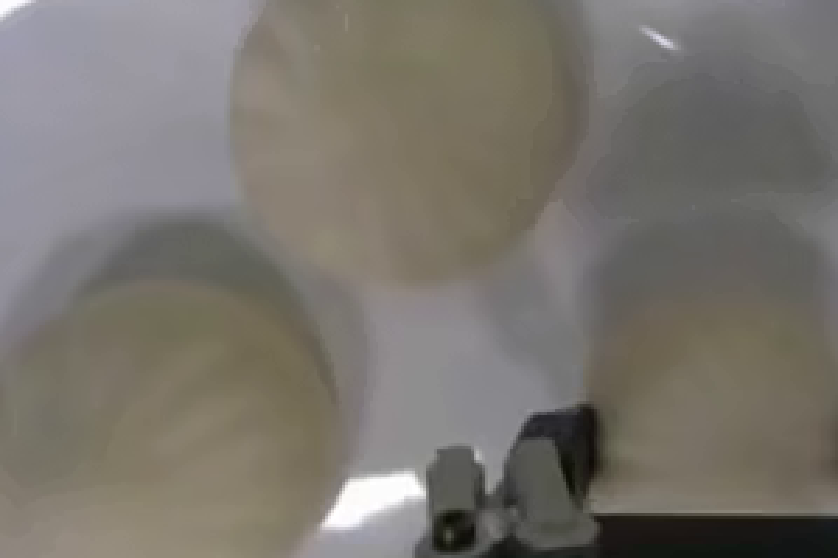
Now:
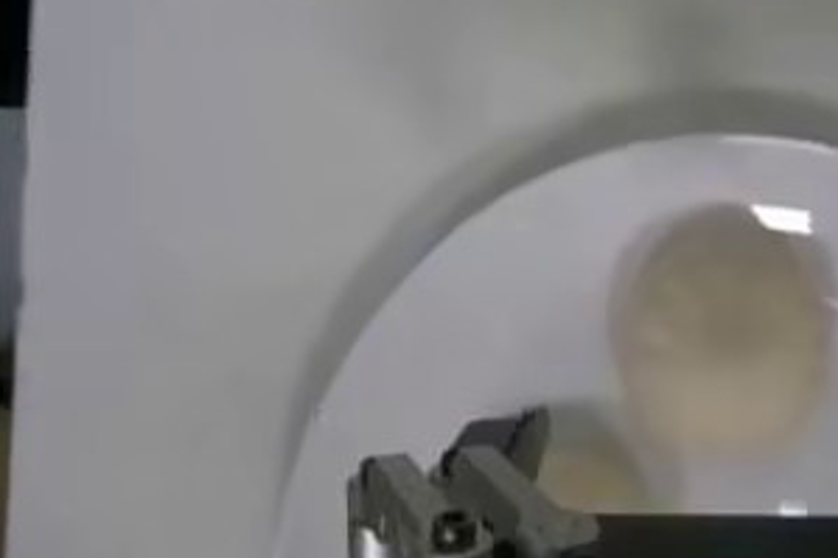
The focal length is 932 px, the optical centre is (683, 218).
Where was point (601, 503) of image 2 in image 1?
[239, 359]
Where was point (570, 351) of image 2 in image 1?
[188, 140]
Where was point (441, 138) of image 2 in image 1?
out of view
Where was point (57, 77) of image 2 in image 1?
out of view
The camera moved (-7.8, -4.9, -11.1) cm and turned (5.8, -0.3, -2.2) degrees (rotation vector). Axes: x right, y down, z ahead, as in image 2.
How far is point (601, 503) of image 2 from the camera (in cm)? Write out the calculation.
Match in image 1: (239, 359)
Lens distortion: small
Without the rotation = (239, 359) rotated by (-5.8, 0.3, 2.2) degrees = (229, 439)
Parallax in x = 229 - 601 = -372 px
Pixels from centre = 229 - 683 = -454 px
Depth = (focal length × move right - pixels from centre × move ahead) / parallax = (932 × (-7.8) - (-454) × (-11.1)) / (-372) = (-7269.6 - 5039.4) / (-372) = -12309 / (-372) = 33.1 cm
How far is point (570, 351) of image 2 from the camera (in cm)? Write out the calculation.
Match in image 1: (188, 140)
Lens distortion: small
Without the rotation = (188, 140) rotated by (-5.8, 0.3, 2.2) degrees = (198, 216)
Parallax in x = 198 - 570 = -372 px
Pixels from centre = 198 - 683 = -485 px
Depth = (focal length × move right - pixels from centre × move ahead) / parallax = (932 × (-7.8) - (-485) × (-11.1)) / (-372) = (-7269.6 - 5383.5) / (-372) = -12653.1 / (-372) = 34.0 cm
